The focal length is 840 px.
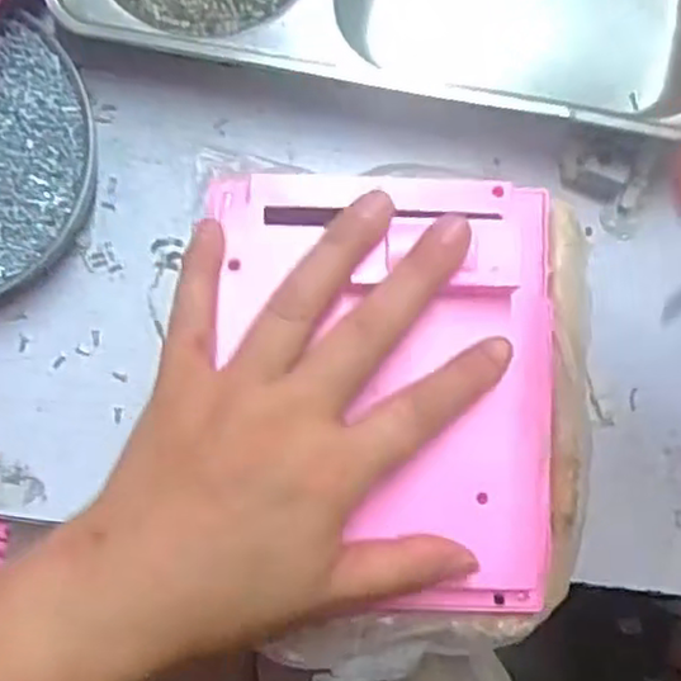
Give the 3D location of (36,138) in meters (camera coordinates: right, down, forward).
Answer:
(-0.130, -0.085, 0.359)

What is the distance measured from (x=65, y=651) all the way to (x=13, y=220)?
19.3cm

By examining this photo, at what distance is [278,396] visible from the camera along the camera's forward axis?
0.276m

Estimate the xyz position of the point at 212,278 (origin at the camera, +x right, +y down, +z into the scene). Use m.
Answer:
(-0.046, -0.022, 0.304)

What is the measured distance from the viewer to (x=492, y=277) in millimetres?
302

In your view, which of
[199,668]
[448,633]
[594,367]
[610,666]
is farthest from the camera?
[610,666]

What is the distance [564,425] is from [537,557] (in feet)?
0.167

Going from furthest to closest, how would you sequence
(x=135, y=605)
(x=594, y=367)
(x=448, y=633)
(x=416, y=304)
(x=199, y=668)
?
(x=199, y=668) → (x=594, y=367) → (x=448, y=633) → (x=416, y=304) → (x=135, y=605)

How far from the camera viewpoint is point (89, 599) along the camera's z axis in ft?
0.810

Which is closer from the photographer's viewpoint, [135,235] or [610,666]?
[135,235]

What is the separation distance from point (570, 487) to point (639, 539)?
6.3 cm

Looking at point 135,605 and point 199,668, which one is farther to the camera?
point 199,668

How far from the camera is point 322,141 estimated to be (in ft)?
1.267

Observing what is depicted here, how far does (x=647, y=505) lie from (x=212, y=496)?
0.661ft

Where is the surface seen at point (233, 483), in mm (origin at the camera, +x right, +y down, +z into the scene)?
(-33, 45, 258)

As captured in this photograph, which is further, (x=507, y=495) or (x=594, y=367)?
(x=594, y=367)

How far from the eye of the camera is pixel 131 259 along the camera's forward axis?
0.374 metres

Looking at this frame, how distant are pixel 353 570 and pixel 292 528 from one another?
31mm

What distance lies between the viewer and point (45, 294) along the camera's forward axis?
36.7cm

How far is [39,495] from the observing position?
356 millimetres

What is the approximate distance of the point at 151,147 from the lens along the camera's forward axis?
0.378m

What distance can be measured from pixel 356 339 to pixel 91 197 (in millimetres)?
159

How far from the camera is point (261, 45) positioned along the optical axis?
0.358 metres
